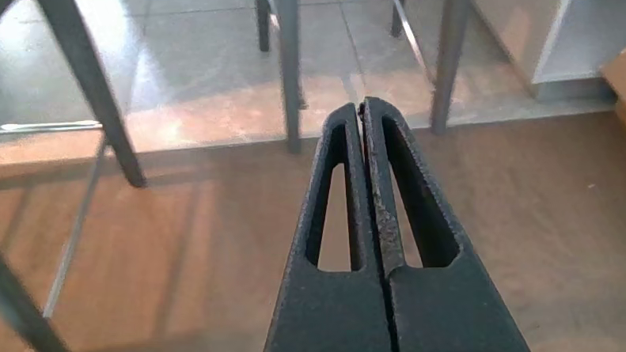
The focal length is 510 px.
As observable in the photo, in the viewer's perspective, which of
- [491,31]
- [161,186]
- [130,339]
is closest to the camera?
[130,339]

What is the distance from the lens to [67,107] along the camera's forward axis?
48.81 inches

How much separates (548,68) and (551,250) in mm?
437

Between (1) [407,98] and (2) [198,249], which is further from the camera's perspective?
(1) [407,98]

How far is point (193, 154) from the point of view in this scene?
1.153 metres

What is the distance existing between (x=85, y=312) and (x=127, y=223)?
0.189 meters

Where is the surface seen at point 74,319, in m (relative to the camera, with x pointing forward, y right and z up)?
(0.905, -0.411, -0.246)

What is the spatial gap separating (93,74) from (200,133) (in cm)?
37.7

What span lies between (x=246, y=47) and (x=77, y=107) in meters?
0.466

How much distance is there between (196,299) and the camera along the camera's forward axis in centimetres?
92.7

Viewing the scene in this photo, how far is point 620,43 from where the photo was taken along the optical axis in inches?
47.76

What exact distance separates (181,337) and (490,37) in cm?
114.4

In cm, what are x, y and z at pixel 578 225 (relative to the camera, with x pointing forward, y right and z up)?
(101.7, 53.4, -9.8)

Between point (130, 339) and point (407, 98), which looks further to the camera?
point (407, 98)

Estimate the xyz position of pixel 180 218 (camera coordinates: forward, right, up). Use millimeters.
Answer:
(1040, -266, -85)

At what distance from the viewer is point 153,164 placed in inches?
44.52

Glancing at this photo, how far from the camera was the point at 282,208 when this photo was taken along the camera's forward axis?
1053 millimetres

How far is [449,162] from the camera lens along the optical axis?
1128 millimetres

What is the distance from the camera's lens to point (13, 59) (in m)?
1.357

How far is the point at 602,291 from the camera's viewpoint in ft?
3.030

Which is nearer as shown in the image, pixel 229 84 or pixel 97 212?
pixel 97 212

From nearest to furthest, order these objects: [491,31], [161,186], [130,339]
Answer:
[130,339] < [161,186] < [491,31]

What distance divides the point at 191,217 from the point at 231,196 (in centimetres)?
9.2
